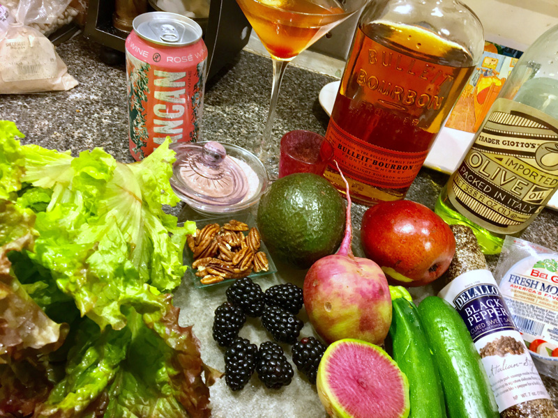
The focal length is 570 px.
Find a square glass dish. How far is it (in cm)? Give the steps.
Pixel: (221, 222)
Endpoints: (184, 264), (262, 241)
Size in the image = √((262 − 184)² + (264 − 241)²) = 81 px
Physical size ≈ 6.9 cm
Distance = focal length × physical size / size in the image = 570 × 6.9 / 81 = 48.6 cm
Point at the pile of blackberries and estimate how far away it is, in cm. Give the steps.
Pixel: (275, 324)
Endpoints: (235, 281), (289, 382)
Size in the image = √((289 − 235)² + (382 − 281)²) = 115 px
Physical size ≈ 8.4 cm
Distance = focal length × physical size / size in the image = 570 × 8.4 / 115 = 41.6 cm
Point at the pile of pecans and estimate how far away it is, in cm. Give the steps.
Pixel: (227, 251)
Endpoints: (192, 252), (263, 251)
Size in the image = √((263 − 192)² + (252 − 251)²) = 71 px
Physical size ≈ 5.7 cm
Distance = focal length × physical size / size in the image = 570 × 5.7 / 71 = 45.8 cm
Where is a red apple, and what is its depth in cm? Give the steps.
Pixel: (407, 242)
Endpoints: (364, 214), (447, 267)
Size in the image = √((447 − 364)² + (267 − 214)²) = 98 px
Physical size ≈ 8.0 cm
Distance = focal length × physical size / size in the image = 570 × 8.0 / 98 = 46.5 cm
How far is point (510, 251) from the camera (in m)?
0.49
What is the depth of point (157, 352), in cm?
35.2
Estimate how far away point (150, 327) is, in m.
0.34
